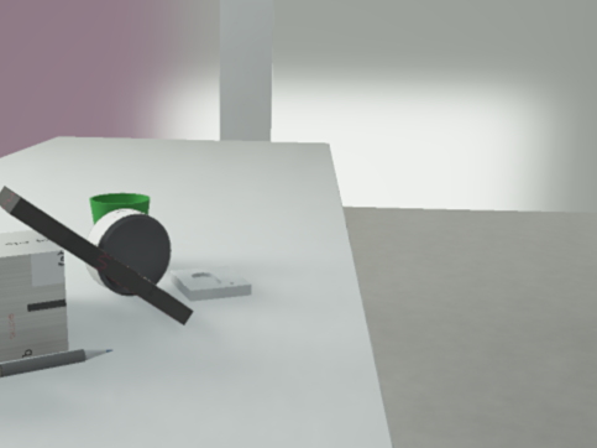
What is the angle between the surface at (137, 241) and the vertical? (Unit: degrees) 0
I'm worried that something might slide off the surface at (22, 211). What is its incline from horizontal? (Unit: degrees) 90
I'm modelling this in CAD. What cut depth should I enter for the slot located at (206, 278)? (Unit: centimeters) 0.5
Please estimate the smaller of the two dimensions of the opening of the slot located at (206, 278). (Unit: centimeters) 2.4
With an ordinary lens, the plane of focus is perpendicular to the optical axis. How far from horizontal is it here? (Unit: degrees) 77
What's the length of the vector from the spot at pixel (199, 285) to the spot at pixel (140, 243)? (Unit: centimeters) 7.3
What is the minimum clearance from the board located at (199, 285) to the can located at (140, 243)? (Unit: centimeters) 1.5
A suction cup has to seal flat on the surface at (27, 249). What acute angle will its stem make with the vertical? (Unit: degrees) 2
